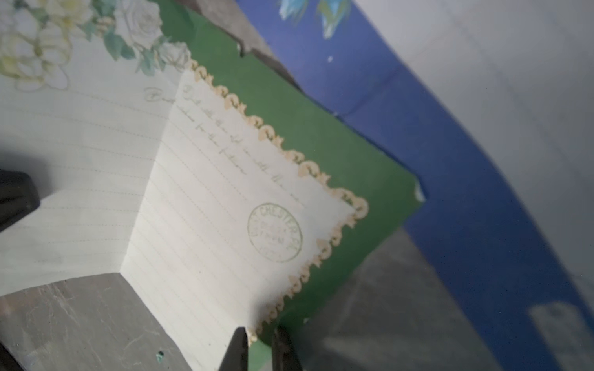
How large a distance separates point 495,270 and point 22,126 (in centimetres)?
13.8

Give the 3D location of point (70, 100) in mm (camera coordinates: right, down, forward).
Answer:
(-74, -26, 77)

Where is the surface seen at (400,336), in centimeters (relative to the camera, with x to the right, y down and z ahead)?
(2.9, 4.0, 8.0)

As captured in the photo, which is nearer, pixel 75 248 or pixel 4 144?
pixel 4 144

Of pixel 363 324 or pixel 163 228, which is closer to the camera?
pixel 363 324

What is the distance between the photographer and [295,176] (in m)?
0.082

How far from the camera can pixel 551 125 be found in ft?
0.195

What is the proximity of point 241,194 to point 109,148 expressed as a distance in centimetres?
5.3

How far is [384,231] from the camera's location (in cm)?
7.5

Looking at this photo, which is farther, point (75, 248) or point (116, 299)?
point (116, 299)

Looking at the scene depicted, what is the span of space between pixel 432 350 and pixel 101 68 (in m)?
0.125

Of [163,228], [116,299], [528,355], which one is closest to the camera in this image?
[528,355]

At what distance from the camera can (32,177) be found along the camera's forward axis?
83 mm

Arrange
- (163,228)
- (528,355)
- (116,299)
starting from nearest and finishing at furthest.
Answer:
(528,355), (163,228), (116,299)

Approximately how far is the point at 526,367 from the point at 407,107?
0.064 metres

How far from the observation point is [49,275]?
0.111 m

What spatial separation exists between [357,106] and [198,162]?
58mm

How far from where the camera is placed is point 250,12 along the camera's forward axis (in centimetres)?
7.6

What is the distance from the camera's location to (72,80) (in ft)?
0.243

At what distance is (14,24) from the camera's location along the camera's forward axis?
0.061 m

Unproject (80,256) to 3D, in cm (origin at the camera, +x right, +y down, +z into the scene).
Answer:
(-10.5, 3.2, 11.4)

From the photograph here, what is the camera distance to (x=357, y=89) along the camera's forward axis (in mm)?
70

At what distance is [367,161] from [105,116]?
0.087 metres
